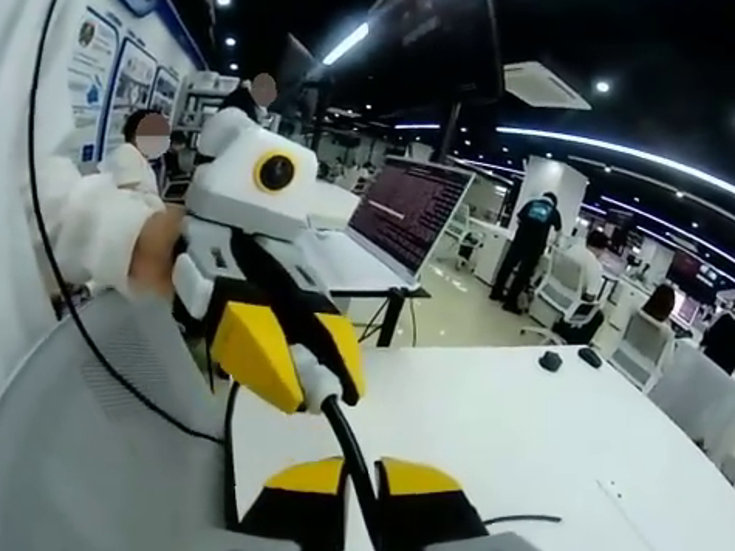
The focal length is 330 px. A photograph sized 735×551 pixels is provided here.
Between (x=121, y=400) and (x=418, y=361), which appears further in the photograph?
(x=418, y=361)

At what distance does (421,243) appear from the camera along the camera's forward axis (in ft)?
2.04

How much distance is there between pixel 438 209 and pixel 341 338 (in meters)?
0.51

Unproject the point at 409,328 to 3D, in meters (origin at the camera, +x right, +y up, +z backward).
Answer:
(0.320, -0.406, -2.460)

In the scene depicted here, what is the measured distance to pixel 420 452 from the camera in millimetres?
417

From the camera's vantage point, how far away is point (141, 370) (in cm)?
23.8

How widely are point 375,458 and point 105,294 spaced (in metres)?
0.38

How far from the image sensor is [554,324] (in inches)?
106.65

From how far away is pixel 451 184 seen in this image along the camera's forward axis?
23.84 inches

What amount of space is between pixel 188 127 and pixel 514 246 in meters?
4.24

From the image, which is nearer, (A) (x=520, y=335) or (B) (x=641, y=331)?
(B) (x=641, y=331)

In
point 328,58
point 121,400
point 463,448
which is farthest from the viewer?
point 328,58

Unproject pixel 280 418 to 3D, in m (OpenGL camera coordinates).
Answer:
(-0.124, -0.200, -0.419)

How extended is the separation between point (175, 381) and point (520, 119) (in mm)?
5610

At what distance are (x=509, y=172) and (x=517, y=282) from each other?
340.6cm

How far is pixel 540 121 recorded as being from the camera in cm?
413.9

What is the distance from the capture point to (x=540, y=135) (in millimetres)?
4409

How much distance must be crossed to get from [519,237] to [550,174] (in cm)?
278.9

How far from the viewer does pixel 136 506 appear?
0.520 feet

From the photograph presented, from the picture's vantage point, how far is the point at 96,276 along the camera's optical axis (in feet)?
0.63

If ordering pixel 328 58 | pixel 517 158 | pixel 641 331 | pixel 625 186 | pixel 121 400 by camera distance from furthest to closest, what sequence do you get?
pixel 517 158, pixel 625 186, pixel 328 58, pixel 641 331, pixel 121 400

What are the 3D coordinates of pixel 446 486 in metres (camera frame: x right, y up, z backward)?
(0.024, -0.062, -0.079)

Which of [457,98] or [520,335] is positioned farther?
[520,335]
